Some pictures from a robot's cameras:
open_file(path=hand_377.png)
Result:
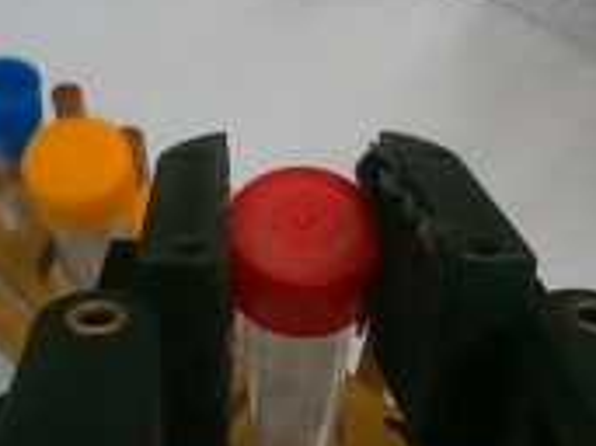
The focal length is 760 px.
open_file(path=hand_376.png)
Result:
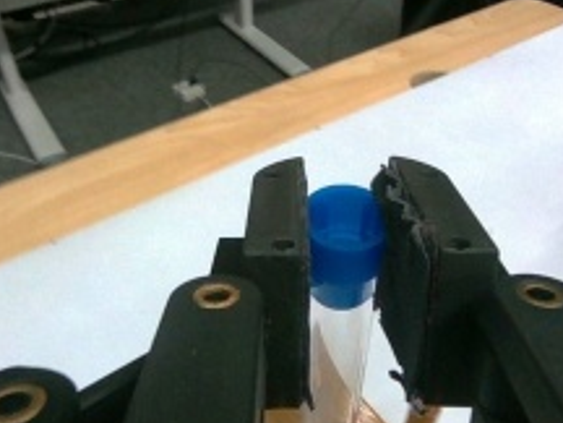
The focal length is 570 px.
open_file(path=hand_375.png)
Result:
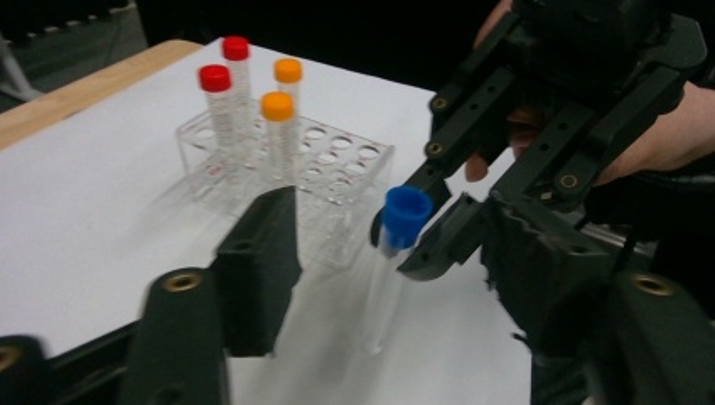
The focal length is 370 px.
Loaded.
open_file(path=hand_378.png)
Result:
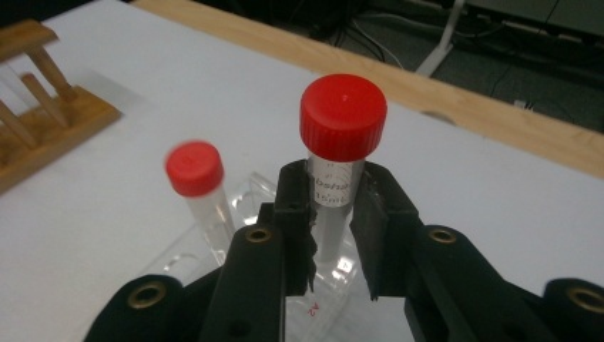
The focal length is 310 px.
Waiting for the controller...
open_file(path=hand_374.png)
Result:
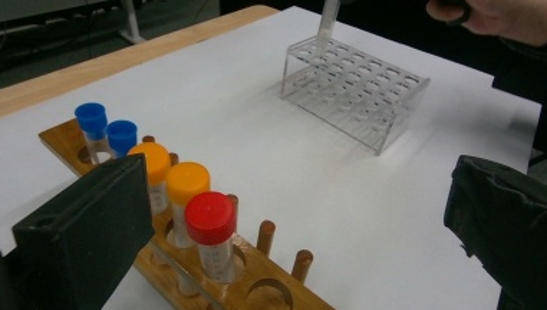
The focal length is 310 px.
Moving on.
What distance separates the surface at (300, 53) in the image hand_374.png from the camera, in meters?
It's roughly 0.381 metres from the lens.
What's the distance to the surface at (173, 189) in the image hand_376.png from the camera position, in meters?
Approximately 0.372 metres.
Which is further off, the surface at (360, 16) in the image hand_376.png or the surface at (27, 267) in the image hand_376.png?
The farther one is the surface at (360, 16) in the image hand_376.png.
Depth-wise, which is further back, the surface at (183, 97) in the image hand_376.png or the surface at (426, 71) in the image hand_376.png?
The surface at (183, 97) in the image hand_376.png is further.
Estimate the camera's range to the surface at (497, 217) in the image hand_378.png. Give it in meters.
It's roughly 0.246 metres from the lens.
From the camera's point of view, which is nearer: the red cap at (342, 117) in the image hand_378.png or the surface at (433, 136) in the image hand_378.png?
Closer: the red cap at (342, 117) in the image hand_378.png
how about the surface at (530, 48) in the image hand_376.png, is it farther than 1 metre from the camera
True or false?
False
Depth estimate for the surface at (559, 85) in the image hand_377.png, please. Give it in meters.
The surface at (559, 85) in the image hand_377.png sits about 0.334 metres away.
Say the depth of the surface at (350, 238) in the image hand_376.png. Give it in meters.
Close to 0.093 metres.
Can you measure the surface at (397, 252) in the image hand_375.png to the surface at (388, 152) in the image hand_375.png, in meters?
About 0.162 metres apart.
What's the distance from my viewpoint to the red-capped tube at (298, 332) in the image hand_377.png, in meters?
About 0.092 metres from the camera.
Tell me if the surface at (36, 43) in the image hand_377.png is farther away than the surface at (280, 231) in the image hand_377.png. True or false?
True
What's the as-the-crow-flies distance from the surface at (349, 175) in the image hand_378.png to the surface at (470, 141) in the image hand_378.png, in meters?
Approximately 0.270 metres.
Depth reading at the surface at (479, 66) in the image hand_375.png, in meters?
About 0.159 metres.
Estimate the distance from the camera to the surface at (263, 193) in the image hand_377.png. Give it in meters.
I'd estimate 0.090 metres.
